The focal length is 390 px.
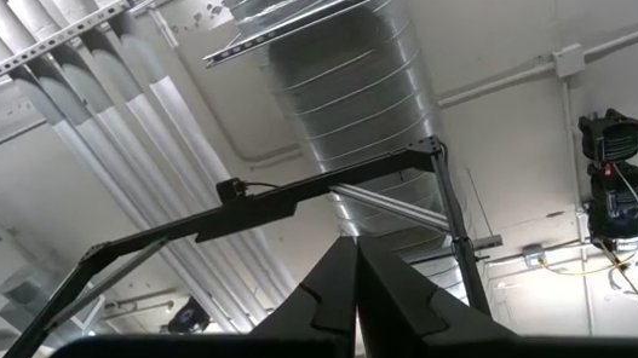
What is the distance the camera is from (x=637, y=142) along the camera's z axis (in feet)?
5.869

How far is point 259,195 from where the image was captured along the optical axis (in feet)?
3.019

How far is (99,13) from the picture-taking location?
1.943 m

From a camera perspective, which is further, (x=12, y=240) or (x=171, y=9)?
(x=12, y=240)

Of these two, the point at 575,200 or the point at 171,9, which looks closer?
the point at 575,200

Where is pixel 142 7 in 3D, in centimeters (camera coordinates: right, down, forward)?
(-113.6, -110.1, 252.6)

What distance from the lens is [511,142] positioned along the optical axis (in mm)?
2072

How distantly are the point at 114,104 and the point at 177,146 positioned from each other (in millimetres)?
449

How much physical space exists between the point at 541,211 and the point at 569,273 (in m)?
0.510

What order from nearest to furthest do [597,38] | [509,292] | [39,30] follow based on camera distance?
[597,38] < [39,30] < [509,292]

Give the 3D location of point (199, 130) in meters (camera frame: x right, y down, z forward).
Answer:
(-0.668, -0.273, 2.199)

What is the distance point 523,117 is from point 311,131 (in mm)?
1097

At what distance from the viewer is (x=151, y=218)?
266.6cm

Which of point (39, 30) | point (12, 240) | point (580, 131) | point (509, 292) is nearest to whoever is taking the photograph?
point (580, 131)

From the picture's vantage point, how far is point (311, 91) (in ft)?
6.092

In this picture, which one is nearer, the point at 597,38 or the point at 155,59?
the point at 597,38

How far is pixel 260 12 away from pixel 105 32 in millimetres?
894

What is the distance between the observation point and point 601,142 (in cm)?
179.2

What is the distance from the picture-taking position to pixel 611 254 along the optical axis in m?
2.184

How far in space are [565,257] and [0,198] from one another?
398.7 cm

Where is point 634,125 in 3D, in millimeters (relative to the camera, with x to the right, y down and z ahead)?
(1457, -249, 1764)

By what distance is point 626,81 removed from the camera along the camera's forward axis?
6.052 ft

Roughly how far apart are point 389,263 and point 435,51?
2.039 meters
